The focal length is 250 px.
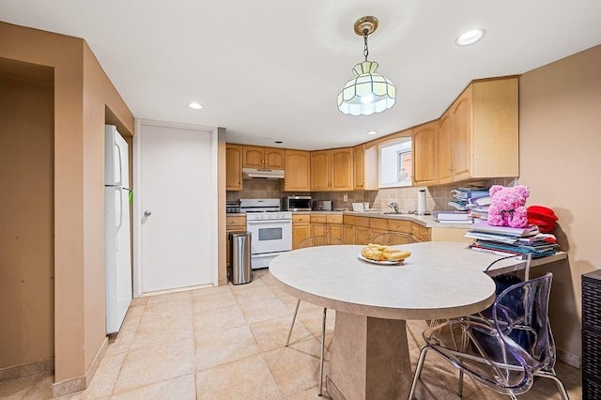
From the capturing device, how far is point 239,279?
3.27 m

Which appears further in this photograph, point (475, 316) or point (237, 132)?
point (237, 132)

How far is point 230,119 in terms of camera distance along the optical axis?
290cm

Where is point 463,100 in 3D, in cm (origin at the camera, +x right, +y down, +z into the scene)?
(140, -85, 216)

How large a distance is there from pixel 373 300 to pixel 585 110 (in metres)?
1.97

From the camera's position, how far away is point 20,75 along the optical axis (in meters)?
1.52

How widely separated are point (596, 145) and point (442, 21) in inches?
49.7

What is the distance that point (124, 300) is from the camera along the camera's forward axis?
2.24m

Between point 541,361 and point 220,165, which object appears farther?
point 220,165

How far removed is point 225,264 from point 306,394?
212cm

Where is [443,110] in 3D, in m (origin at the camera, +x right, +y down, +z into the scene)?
(1.49, -0.93, 2.61)

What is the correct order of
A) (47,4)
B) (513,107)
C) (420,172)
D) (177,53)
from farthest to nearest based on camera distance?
(420,172), (513,107), (177,53), (47,4)

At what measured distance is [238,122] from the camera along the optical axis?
9.89 feet

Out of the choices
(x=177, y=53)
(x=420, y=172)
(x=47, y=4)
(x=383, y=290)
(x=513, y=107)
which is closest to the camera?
(x=383, y=290)

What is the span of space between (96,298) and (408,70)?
263cm

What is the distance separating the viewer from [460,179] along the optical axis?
2.32m

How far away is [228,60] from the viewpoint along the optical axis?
169cm

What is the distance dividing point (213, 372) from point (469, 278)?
5.21ft

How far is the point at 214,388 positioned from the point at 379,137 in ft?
11.4

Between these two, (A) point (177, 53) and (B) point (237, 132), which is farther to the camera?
(B) point (237, 132)

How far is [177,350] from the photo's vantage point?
1.85 metres

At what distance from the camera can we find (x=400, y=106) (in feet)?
8.25

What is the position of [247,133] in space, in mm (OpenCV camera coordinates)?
(-744, -928, 3521)
